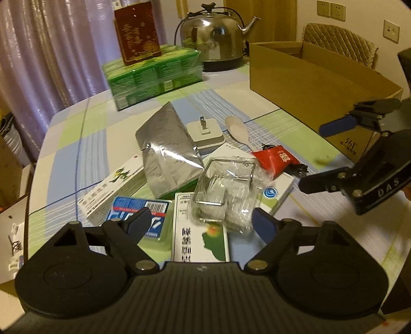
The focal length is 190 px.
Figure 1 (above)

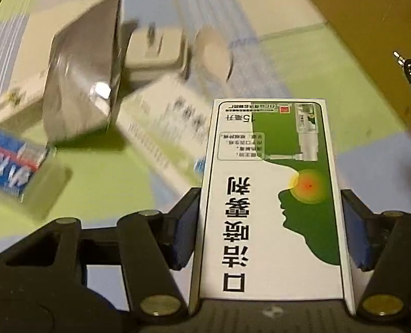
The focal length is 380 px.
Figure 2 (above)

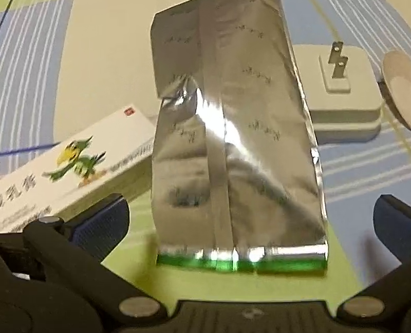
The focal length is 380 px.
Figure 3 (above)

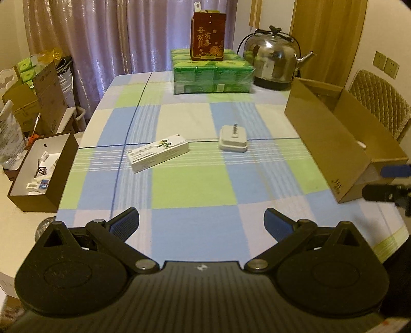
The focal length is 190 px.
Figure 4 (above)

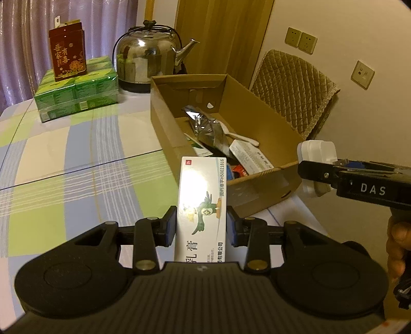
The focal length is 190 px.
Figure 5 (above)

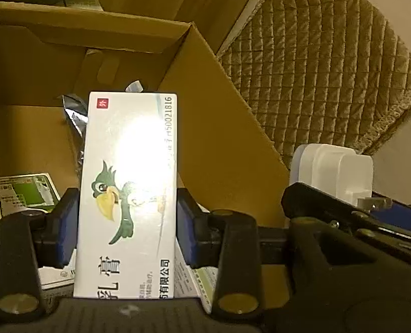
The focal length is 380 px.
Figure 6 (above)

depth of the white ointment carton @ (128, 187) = 5.7 inches
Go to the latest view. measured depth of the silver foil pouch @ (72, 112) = 13.1 inches
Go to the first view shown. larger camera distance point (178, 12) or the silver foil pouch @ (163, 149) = Point (178, 12)
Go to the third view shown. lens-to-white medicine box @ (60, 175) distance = 7.5 inches
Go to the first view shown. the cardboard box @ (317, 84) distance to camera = 10.7 inches
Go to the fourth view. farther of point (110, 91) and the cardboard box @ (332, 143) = Point (110, 91)
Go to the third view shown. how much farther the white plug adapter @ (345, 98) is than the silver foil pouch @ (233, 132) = 1.3 inches
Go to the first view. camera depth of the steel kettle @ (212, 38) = 20.9 inches
